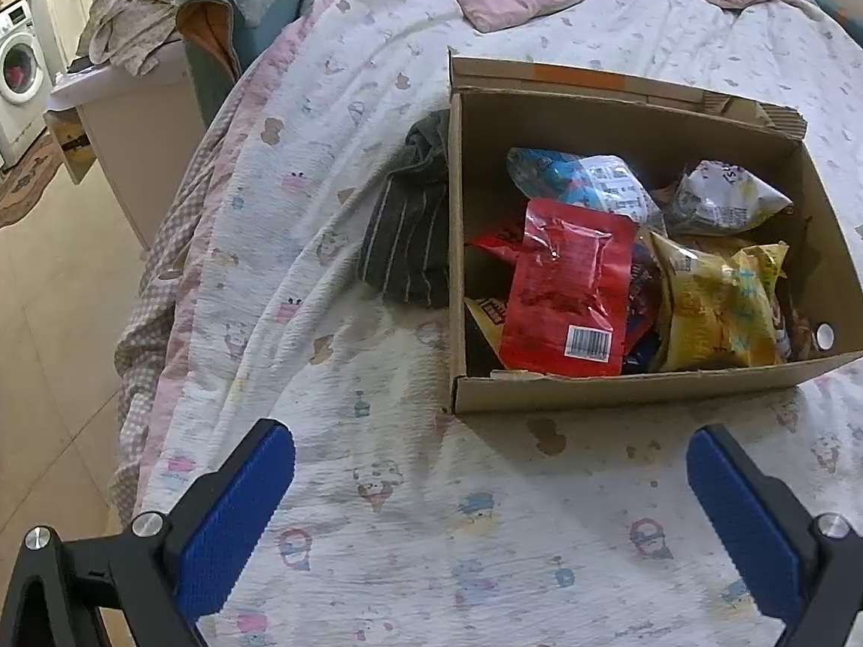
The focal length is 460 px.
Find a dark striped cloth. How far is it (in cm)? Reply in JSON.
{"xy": [404, 250], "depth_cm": 32.0}
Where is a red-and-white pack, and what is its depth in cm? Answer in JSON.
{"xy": [567, 308], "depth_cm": 23.9}
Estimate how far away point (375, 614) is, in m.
0.195
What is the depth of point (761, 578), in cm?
6.1
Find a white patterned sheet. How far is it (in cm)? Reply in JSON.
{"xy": [530, 582], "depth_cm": 21.3}
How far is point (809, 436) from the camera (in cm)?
27.1
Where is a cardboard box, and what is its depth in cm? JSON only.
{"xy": [663, 128], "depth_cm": 29.8}
